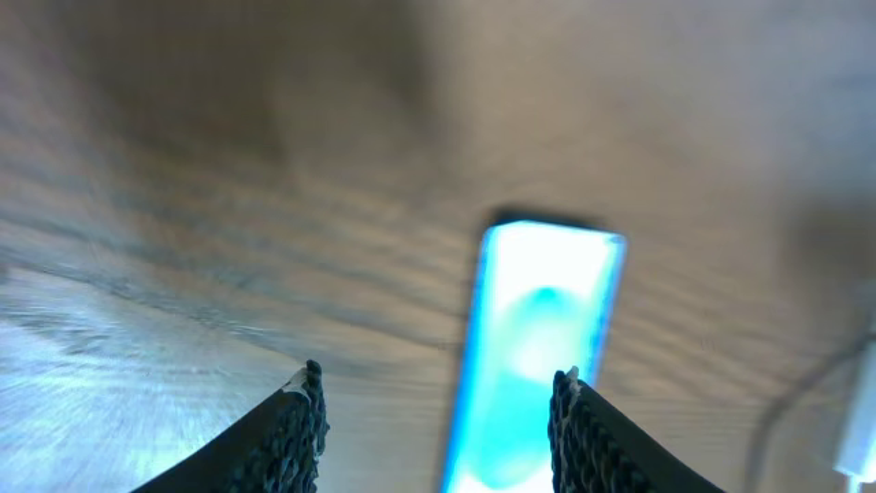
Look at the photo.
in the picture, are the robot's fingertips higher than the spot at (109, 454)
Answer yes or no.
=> Yes.
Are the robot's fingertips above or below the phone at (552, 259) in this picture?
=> Below.
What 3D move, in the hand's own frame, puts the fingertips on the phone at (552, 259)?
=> Right 5.1 centimeters / down 2.3 centimeters / forward 11.1 centimeters.
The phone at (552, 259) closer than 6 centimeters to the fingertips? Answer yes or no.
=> No.
